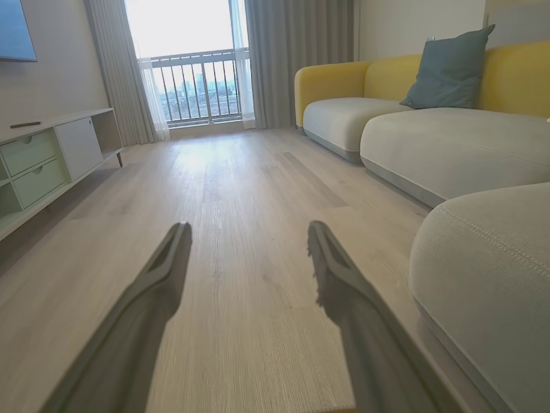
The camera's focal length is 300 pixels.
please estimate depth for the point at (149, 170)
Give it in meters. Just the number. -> 2.32
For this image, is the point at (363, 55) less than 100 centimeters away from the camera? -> No
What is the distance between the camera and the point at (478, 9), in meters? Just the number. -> 1.93
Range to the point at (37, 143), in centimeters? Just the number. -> 131
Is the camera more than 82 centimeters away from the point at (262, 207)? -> Yes
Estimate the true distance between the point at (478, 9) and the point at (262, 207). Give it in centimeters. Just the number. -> 199
